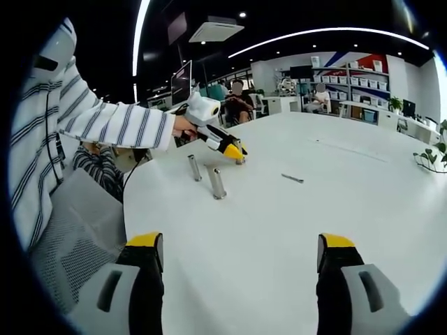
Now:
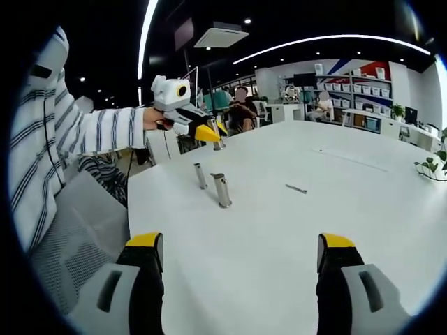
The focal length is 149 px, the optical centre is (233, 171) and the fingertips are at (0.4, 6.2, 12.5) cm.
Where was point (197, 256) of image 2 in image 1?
[193, 250]
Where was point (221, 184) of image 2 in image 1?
[214, 175]
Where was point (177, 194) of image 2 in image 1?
[172, 187]
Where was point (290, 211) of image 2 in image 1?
[287, 202]
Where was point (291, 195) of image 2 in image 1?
[287, 186]
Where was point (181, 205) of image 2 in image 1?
[177, 198]
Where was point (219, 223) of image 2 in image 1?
[215, 217]
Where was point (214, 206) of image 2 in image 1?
[209, 198]
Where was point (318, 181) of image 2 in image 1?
[315, 171]
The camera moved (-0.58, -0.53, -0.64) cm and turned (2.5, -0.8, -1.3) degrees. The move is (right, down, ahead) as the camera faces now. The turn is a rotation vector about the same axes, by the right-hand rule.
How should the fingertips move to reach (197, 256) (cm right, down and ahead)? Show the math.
Match in image 1: (193, 250)
Lens distortion: too large to triangulate
Depth ≈ 18.2 cm
Right of the camera ≈ -5.1 cm
Down from the camera ≈ 12.1 cm
From the fingertips = (right, down, depth) - fingertips = (-5.1, 12.1, 18.2) - (0.4, 6.2, 12.5) = (-5.5, 5.9, 5.7) cm
Would the fingertips close on that exact spot? no
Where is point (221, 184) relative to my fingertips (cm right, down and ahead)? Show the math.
Match in image 1: (214, 175)
Lens distortion: small
Without the rotation = (214, 175) rotated by (-2.5, 0.8, 1.3) degrees = (216, 181)
Parallax in x = 216 - 221 = -5 px, too small to triangulate
Depth ≈ 25.5 cm
Right of the camera = (x - centre x) · depth / focal length = (221 - 233) · 25.5 / 149 = -2.1 cm
Down from the camera = (y - centre y) · depth / focal length = (184 - 171) · 25.5 / 149 = 2.2 cm
From the fingertips = (right, down, depth) - fingertips = (-2.1, 2.2, 25.5) - (0.4, 6.2, 12.5) = (-2.5, -4.0, 13.0) cm
Would the fingertips close on that exact spot? no
